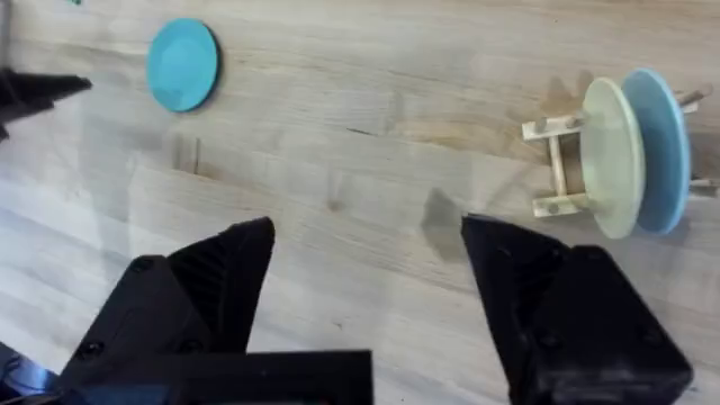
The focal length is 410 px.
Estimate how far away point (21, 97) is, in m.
0.367
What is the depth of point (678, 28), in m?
0.329
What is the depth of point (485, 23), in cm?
38.4
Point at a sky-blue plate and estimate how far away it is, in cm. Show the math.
Position in the image: (660, 151)
Edge pixels: (651, 71), (669, 232)
Size in the image = √((669 − 651)² + (232 − 71)²) = 162 px
Actual size ≈ 10.1 cm
Distance from the camera = focal length × actual size / size in the image = 410 × 10.1 / 162 = 25.6 cm
